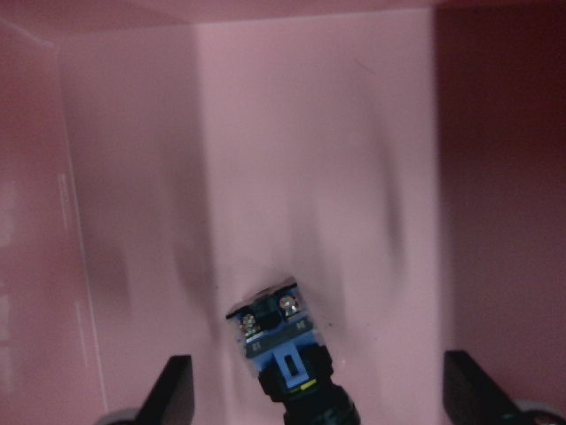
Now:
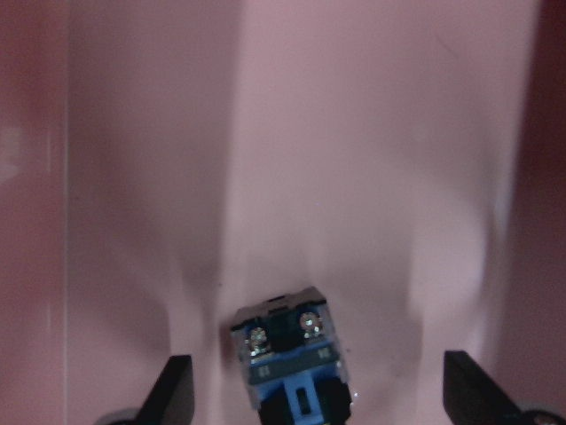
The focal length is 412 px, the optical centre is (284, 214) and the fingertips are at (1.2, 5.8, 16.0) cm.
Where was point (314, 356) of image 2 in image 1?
[293, 329]
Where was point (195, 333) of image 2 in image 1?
[202, 327]
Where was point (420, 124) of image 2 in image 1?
[354, 132]
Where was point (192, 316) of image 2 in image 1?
[198, 314]
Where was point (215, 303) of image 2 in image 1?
[215, 302]
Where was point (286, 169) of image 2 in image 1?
[253, 186]
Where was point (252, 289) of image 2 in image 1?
[243, 286]
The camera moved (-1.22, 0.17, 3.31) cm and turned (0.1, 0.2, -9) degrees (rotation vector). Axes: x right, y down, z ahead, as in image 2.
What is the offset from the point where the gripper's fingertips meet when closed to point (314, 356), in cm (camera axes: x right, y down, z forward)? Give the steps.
In image 1: (293, 329)
Lens distortion: small
Without the rotation = (293, 329) rotated by (-0.1, -0.2, 9) degrees = (273, 330)
Shift in x = 273 - 314 = -41 px
Pixels from centre = 273 - 284 = -11 px
Depth = (focal length · move right - pixels from centre · move ahead) / shift = (412 · (-1.22) - (-11) · 3.31) / (-41) = (-502.64 - (-36.41)) / (-41) = -466.23 / (-41) = 11.4 cm
Right of the camera = (x - centre x) · depth / focal length = (314 - 284) · 11.4 / 412 = 0.8 cm
Down from the camera = (y - centre y) · depth / focal length = (356 - 214) · 11.4 / 412 = 3.9 cm
Offset = (right, down, depth) - fingertips = (0.8, 3.9, 11.4) - (1.2, 5.8, 16.0) = (-0.4, -1.9, -4.6) cm
Between the fingers? no
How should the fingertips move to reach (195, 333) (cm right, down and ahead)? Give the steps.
In image 1: (202, 327)
Lens distortion: small, but the parallax is too slight for a reliable depth
Depth by eye ≈ 15.4 cm
Right of the camera = (x - centre x) · depth / focal length = (195 - 284) · 15.4 / 412 = -3.3 cm
Down from the camera = (y - centre y) · depth / focal length = (333 - 214) · 15.4 / 412 = 4.4 cm
Offset = (right, down, depth) - fingertips = (-3.3, 4.4, 15.4) - (1.2, 5.8, 16.0) = (-4.5, -1.4, -0.6) cm
Between the fingers? maybe
